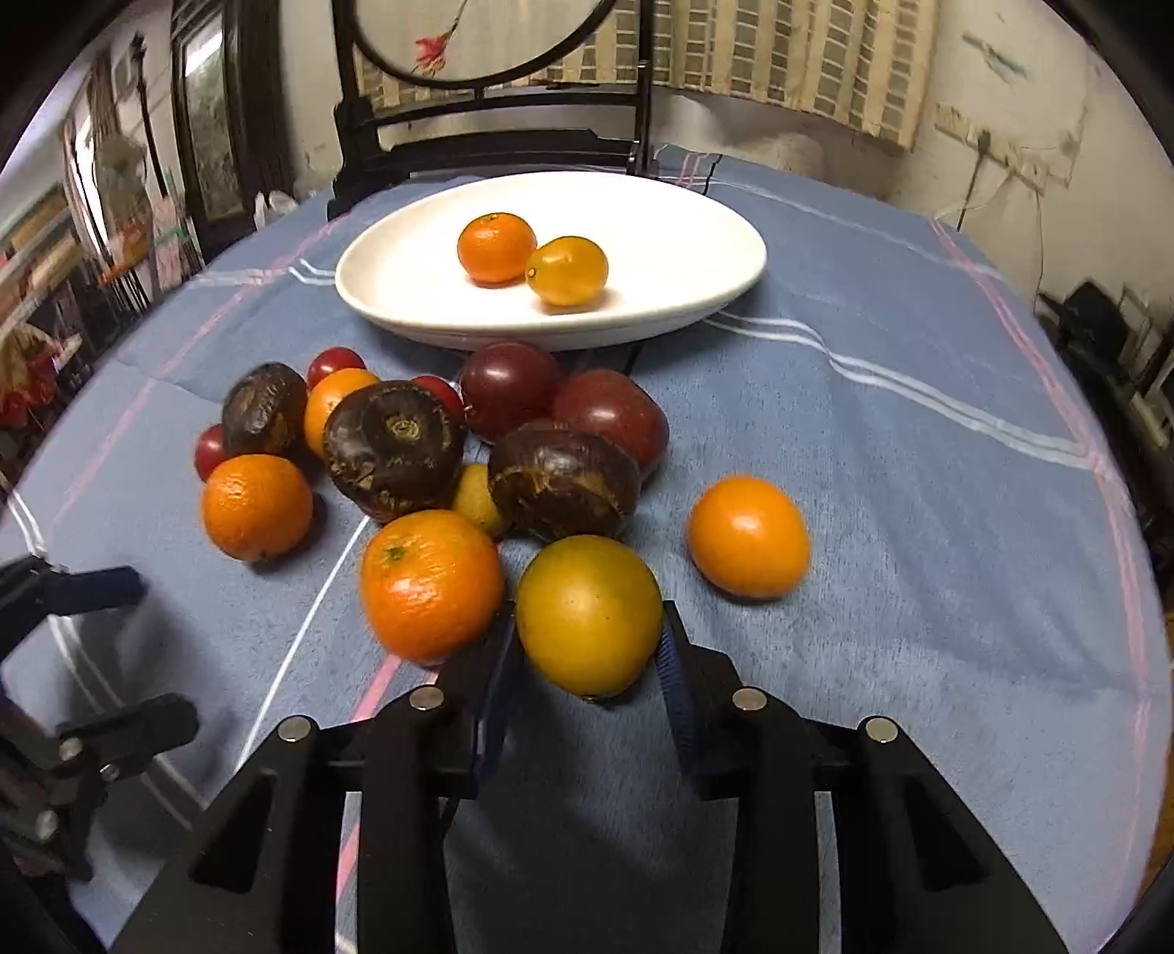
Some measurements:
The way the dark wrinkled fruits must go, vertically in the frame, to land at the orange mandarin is up.
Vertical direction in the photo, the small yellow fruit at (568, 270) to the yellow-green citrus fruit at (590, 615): down.
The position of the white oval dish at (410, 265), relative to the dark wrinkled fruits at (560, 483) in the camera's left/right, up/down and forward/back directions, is 11.3cm to the left, 15.3cm up and 14.6cm forward.
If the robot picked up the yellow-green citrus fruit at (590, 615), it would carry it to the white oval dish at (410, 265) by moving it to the left in the frame.
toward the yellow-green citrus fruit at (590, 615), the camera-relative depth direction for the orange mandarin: closer
